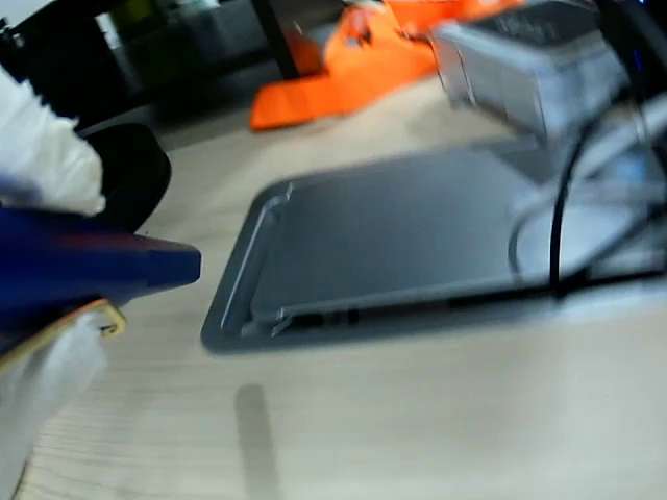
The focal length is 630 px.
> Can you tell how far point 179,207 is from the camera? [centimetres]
34
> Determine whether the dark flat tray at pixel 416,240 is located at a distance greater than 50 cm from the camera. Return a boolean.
False
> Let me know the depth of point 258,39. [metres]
0.37
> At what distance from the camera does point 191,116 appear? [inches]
17
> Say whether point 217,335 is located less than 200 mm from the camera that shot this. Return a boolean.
False
